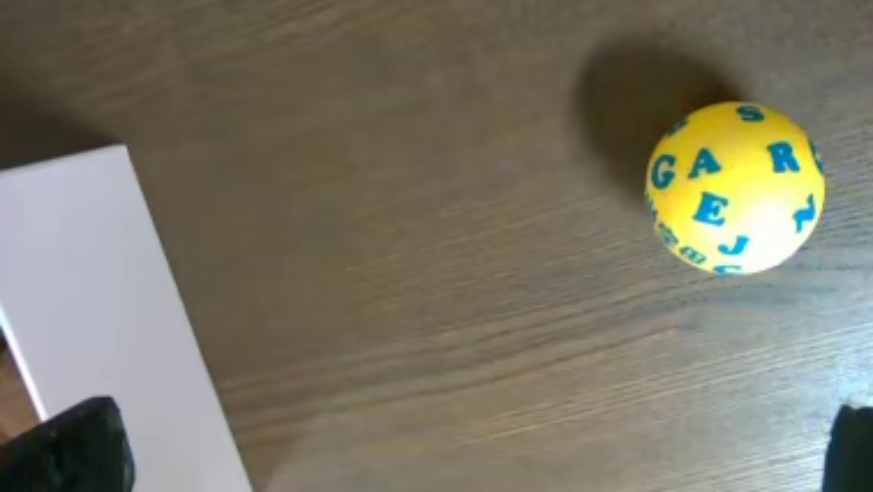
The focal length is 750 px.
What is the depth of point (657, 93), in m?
0.321
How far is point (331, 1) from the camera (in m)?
0.324
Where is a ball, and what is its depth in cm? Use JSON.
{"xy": [733, 195], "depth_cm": 26.1}
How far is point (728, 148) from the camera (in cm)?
26.5
